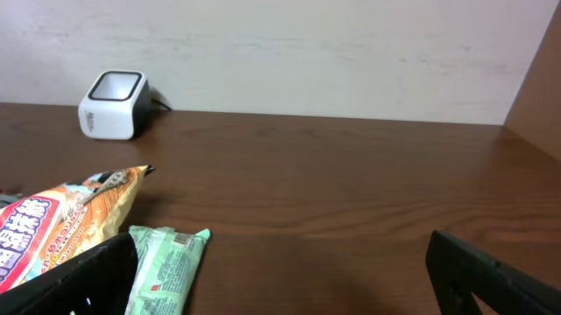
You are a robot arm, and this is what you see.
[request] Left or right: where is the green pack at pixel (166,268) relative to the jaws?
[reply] left
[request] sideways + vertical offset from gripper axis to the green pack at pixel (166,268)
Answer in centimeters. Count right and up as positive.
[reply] (-9.6, -11.7)
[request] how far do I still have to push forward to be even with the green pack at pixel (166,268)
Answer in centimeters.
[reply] 10.9
